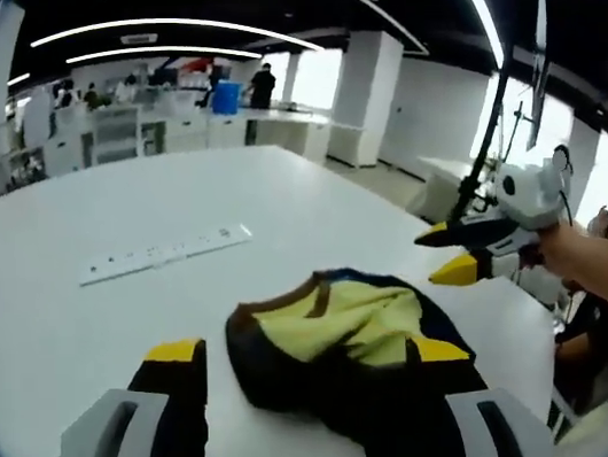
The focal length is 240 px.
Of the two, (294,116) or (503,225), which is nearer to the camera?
(503,225)

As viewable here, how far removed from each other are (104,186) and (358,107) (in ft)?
13.090

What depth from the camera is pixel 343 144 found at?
400.0 cm

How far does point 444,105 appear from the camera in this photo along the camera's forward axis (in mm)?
3519

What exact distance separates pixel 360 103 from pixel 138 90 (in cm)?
493.3

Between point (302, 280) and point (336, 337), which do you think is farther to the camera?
point (302, 280)

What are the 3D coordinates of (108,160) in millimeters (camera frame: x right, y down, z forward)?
(-1566, -569, 1432)

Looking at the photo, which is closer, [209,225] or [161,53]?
[209,225]

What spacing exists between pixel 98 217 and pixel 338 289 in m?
0.470

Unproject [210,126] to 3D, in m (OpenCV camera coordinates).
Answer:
(-0.863, -0.947, 2.007)

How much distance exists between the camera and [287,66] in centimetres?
532.0

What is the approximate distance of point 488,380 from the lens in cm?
20.6

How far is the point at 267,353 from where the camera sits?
19.3cm

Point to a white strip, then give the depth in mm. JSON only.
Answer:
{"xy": [164, 253], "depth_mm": 322}

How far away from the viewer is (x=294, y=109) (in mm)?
4026

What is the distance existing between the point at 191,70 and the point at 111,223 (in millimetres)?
6576

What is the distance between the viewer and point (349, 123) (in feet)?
12.753

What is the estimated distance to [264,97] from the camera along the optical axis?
387.7cm
